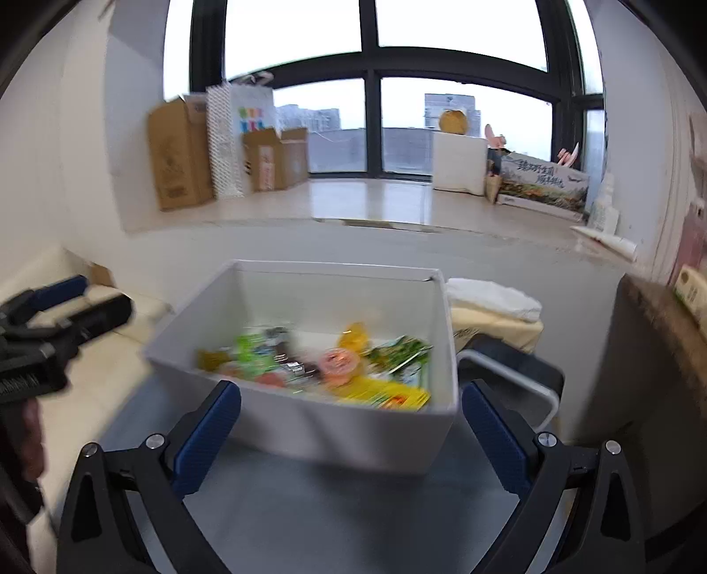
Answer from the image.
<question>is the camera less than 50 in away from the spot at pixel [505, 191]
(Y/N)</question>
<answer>Y</answer>
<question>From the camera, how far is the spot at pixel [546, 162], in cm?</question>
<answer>51.4 cm</answer>
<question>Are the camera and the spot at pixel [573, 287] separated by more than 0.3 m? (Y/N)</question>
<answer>Y</answer>
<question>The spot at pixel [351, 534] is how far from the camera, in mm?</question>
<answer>178 mm</answer>
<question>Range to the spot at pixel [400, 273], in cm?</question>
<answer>33.1 cm</answer>
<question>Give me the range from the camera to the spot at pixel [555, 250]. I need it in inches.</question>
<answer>15.1 in</answer>
